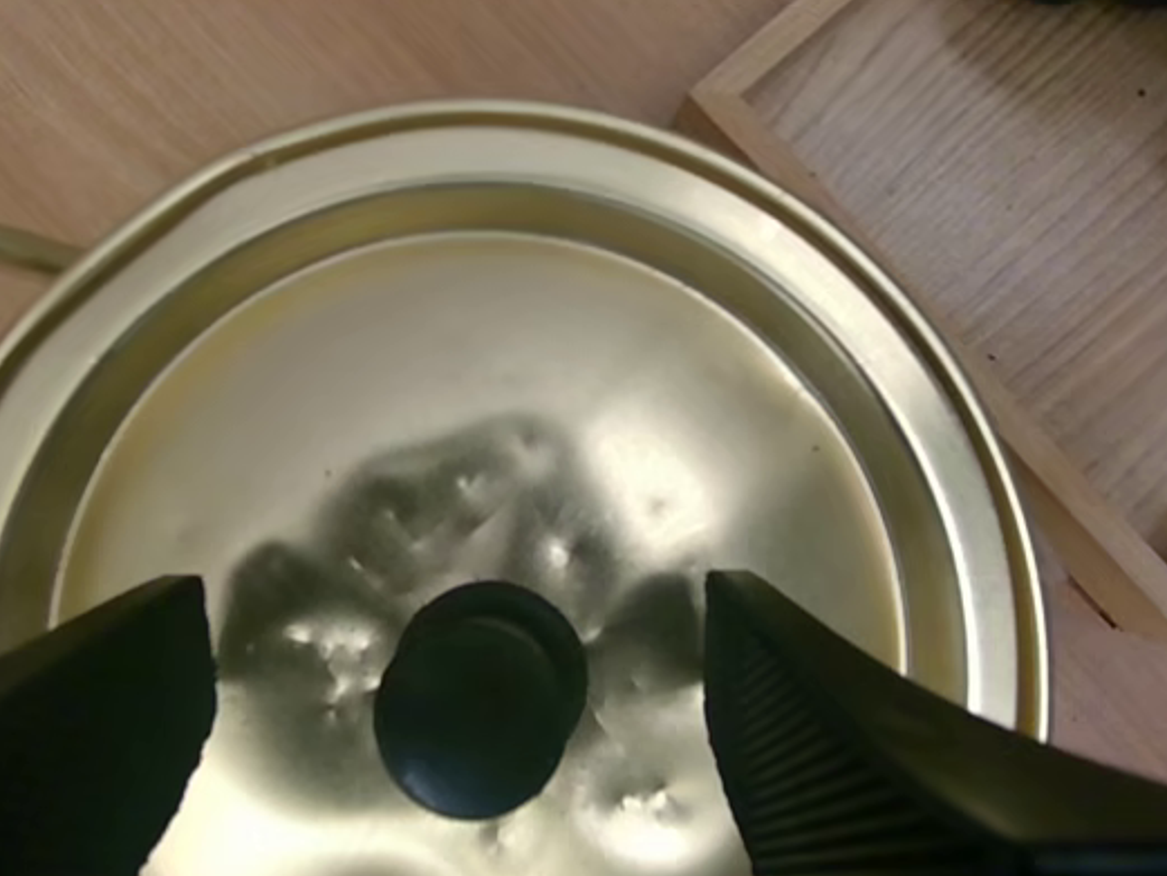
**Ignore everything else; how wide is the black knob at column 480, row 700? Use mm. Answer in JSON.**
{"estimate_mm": 23}

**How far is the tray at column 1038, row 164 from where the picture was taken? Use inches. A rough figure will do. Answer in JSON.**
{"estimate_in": 8}

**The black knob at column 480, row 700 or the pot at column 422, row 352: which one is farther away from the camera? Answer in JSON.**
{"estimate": "pot"}

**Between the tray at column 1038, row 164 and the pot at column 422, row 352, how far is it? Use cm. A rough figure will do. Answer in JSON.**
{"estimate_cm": 16}

